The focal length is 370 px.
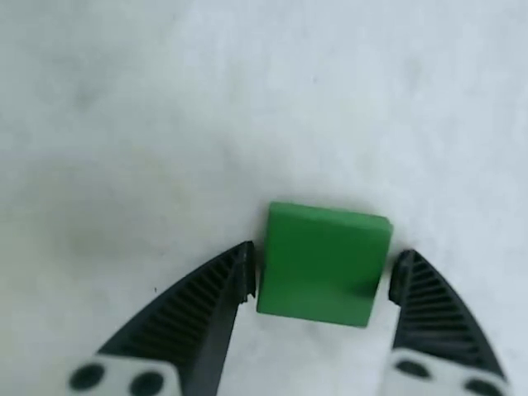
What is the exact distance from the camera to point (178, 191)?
0.118 m

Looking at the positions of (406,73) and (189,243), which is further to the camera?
(189,243)

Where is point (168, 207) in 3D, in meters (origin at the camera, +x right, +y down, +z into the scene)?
(-0.030, 0.003, 0.120)

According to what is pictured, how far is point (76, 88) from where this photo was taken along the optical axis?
107mm

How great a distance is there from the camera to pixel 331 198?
116 mm

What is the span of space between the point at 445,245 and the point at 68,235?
122 mm

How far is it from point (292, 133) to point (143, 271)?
0.223 ft

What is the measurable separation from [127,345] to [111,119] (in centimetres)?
6.4

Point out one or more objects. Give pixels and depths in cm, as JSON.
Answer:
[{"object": "tabletop", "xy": [165, 98], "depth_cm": 10.8}, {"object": "green square", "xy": [324, 264], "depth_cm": 11.3}]

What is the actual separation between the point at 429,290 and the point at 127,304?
0.320 ft

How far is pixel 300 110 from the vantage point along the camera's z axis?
105 millimetres

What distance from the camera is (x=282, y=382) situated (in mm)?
139

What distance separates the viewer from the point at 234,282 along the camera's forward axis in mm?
111

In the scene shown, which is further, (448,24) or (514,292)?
(514,292)

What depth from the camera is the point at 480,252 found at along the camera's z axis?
0.119 m

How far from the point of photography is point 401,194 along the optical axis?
11.4 centimetres

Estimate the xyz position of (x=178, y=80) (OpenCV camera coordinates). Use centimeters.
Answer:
(-2.4, -3.3, 10.5)
